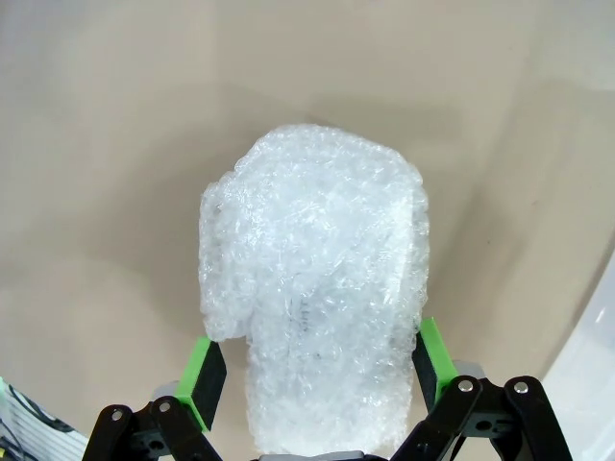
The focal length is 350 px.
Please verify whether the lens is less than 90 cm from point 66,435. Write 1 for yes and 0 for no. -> 1
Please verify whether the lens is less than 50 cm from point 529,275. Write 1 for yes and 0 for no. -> 1
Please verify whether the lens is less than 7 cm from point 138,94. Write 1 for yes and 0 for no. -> 0
